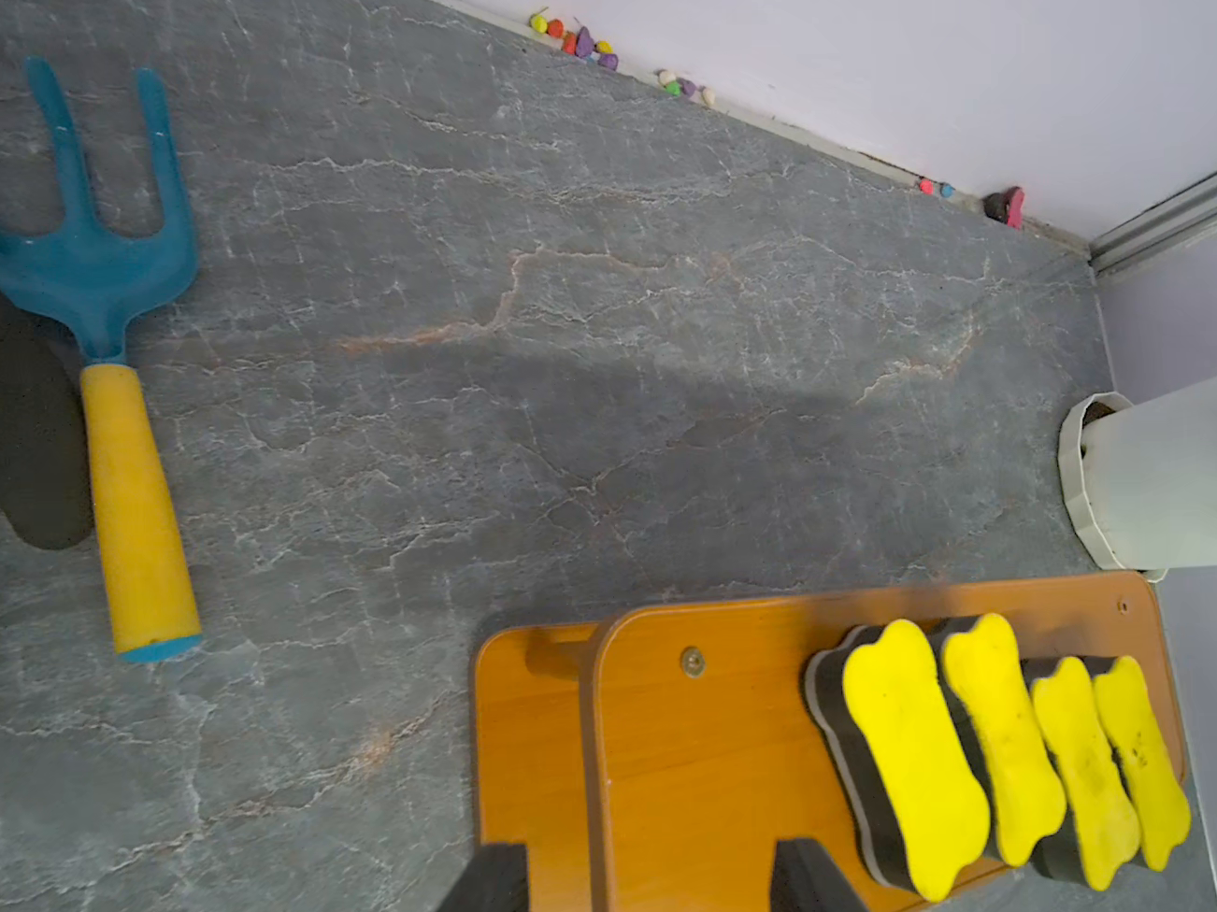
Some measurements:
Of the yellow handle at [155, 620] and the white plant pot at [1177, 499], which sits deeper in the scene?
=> The white plant pot.
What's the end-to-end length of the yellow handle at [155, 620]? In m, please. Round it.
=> 0.10 meters.
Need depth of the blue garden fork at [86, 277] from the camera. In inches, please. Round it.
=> 9 inches.
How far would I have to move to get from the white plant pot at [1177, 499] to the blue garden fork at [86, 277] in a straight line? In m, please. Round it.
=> 0.66 meters.
